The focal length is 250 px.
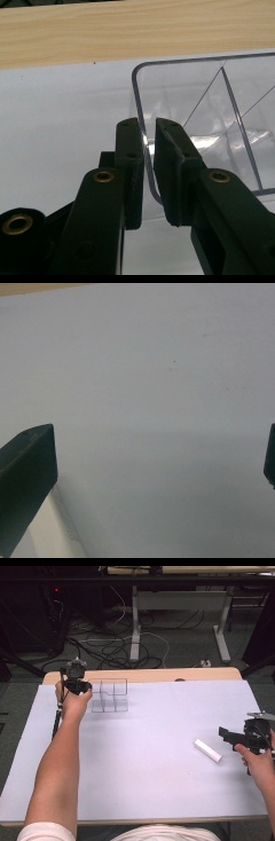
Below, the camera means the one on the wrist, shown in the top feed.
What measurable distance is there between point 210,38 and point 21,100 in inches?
7.98

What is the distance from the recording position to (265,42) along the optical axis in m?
0.275

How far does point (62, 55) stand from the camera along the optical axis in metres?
0.248

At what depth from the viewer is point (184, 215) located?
0.082 metres

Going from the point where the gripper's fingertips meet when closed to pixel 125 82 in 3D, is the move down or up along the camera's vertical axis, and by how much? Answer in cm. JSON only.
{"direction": "up", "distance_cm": 5.1}

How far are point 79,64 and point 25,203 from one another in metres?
0.127

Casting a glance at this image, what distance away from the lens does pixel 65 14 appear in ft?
0.874

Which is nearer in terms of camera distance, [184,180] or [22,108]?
[184,180]

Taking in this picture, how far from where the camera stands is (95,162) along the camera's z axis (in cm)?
19.4

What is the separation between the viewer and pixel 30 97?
21.0 cm

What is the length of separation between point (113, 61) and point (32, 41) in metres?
0.094

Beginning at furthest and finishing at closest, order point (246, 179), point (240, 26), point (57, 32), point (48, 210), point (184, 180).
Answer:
1. point (240, 26)
2. point (57, 32)
3. point (246, 179)
4. point (48, 210)
5. point (184, 180)

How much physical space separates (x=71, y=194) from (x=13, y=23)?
0.197 metres

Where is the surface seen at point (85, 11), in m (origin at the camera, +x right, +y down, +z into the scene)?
(-0.057, -0.137, 0.269)

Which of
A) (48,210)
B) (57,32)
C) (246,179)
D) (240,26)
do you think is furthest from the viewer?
(240,26)

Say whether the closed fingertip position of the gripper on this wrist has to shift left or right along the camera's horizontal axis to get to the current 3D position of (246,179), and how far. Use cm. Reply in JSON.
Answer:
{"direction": "right", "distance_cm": 8.1}

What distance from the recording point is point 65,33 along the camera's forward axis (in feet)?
0.845

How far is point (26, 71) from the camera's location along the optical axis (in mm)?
219

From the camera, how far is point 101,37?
25.9cm

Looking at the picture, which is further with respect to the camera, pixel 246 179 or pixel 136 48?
pixel 136 48

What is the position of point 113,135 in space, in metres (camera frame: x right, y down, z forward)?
(-0.019, -0.001, 0.202)

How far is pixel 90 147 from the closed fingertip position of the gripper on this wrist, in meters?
0.097

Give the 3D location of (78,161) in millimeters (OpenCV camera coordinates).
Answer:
(-46, 18, 193)

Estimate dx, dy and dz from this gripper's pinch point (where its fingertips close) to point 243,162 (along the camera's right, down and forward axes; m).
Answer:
(0.080, 0.018, 0.094)

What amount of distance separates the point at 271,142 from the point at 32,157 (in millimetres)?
196

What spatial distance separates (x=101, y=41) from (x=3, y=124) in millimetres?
129

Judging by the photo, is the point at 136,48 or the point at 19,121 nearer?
the point at 19,121
